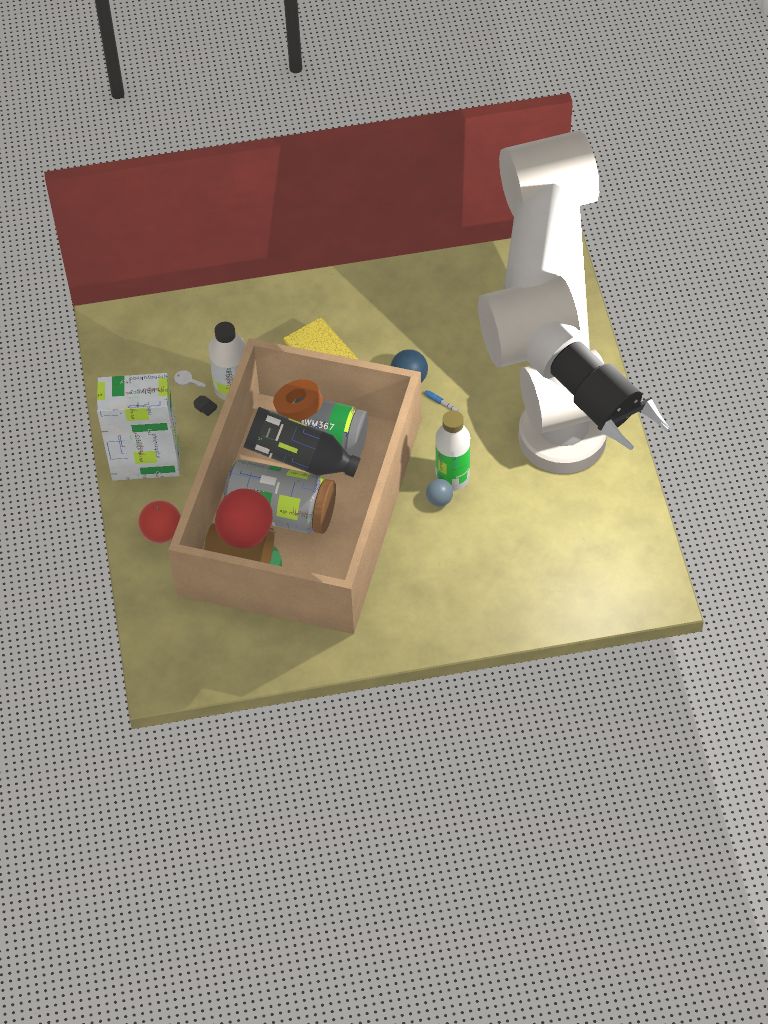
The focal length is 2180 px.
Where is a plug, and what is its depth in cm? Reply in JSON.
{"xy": [205, 405], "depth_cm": 325.4}
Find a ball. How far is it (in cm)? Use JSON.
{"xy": [439, 492], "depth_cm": 312.7}
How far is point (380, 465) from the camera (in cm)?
319.7
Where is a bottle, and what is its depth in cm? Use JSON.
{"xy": [298, 445], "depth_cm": 306.0}
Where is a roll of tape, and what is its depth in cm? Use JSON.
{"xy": [295, 393], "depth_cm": 316.3}
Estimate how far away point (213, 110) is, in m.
4.56
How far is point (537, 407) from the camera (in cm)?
308.5
